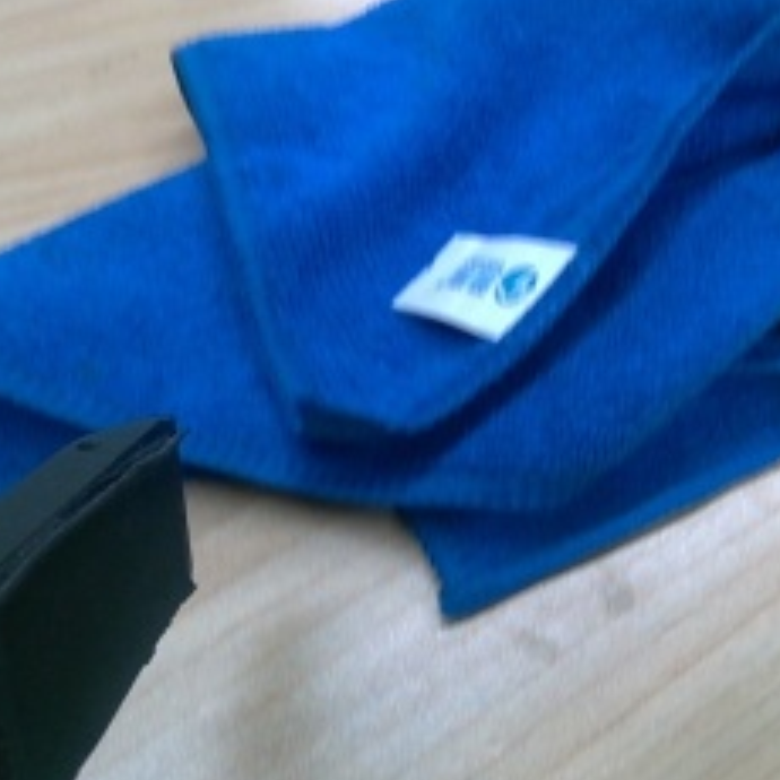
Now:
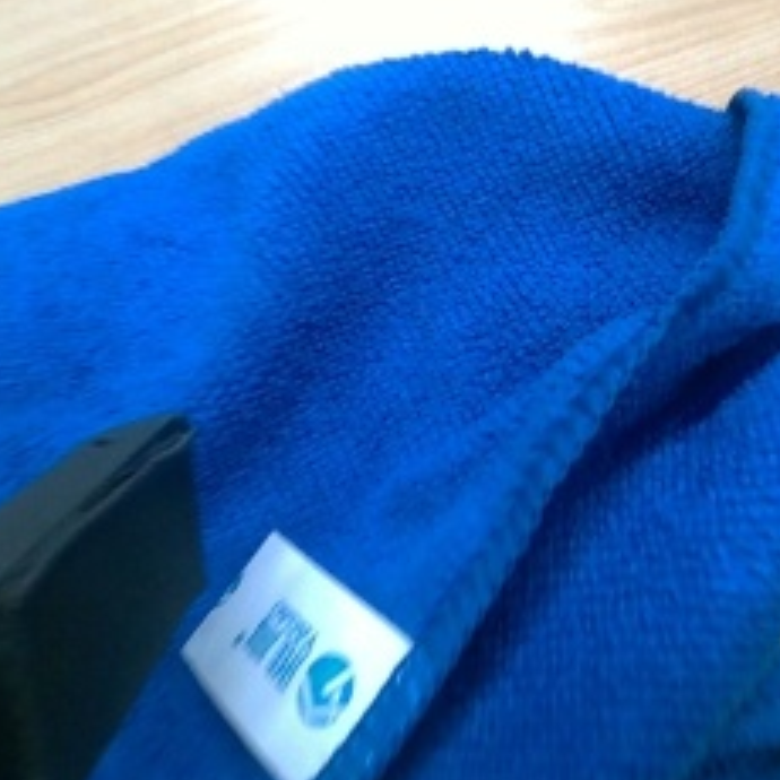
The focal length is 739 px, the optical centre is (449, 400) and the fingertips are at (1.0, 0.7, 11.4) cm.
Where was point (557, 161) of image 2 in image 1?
[668, 10]
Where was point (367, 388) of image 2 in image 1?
[527, 147]
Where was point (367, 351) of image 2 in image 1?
[526, 123]
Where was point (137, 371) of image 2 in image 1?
[357, 131]
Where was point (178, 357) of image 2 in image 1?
[386, 123]
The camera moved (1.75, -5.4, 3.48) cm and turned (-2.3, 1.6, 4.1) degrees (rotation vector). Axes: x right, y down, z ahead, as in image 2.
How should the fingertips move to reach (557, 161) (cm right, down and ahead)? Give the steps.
In image 1: (668, 10)
Lens distortion: small
Corrected for the turn = (668, 10) rotated by (2.3, -1.6, -4.1) degrees = (621, -40)
Shift in y = -40 − 161 = -201 px
Pixels from centre = -40 − 400 = -440 px
Depth = (focal length × move down − pixels from centre × move ahead) ÷ shift = (739 × (-5.4) − (-440) × 3.48) ÷ (-201) = (-3990.6 − (-1531.2)) ÷ (-201) = -2459.4 ÷ (-201) = 12.2 cm
Right of the camera = (x − centre x) × depth ÷ focal length = (557 − 449) × 12.2 ÷ 739 = 1.8 cm
Down from the camera = (y − centre y) × depth ÷ focal length = (161 − 400) × 12.2 ÷ 739 = -3.9 cm
Offset = (right, down, depth) − fingertips = (1.8, -3.9, 12.2) − (1.0, 0.7, 11.4) = (0.8, -4.6, 0.8) cm
If I closed now, would that point be between the fingertips? no
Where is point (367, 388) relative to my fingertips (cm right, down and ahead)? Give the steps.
In image 1: (527, 147)
Lens distortion: small
Corrected for the turn = (527, 147) rotated by (2.3, -1.6, -4.1) degrees = (488, 110)
Shift in y = 110 − 388 = -278 px
Pixels from centre = 110 − 400 = -290 px
Depth = (focal length × move down − pixels from centre × move ahead) ÷ shift = (739 × (-5.4) − (-290) × 3.48) ÷ (-278) = (-3990.6 − (-1009.2)) ÷ (-278) = -2981.4 ÷ (-278) = 10.7 cm
Right of the camera = (x − centre x) × depth ÷ focal length = (367 − 449) × 10.7 ÷ 739 = -1.2 cm
Down from the camera = (y − centre y) × depth ÷ focal length = (388 − 400) × 10.7 ÷ 739 = -0.2 cm
Offset = (right, down, depth) − fingertips = (-1.2, -0.2, 10.7) − (1.0, 0.7, 11.4) = (-2.2, -0.9, -0.7) cm
If I closed now, would that point be between the fingertips? maybe
